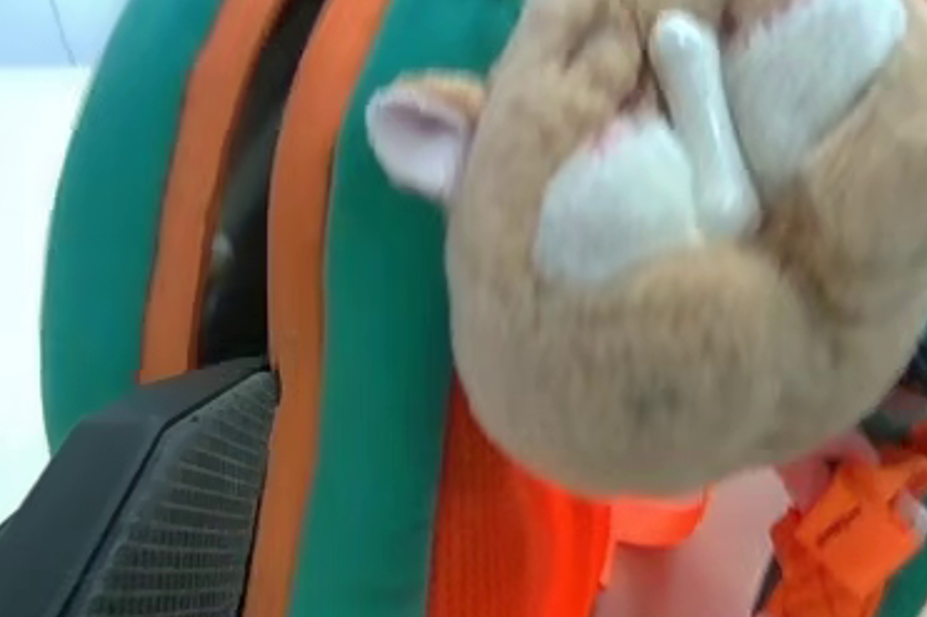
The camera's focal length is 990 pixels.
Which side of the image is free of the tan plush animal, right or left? left
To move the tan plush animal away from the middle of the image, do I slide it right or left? right
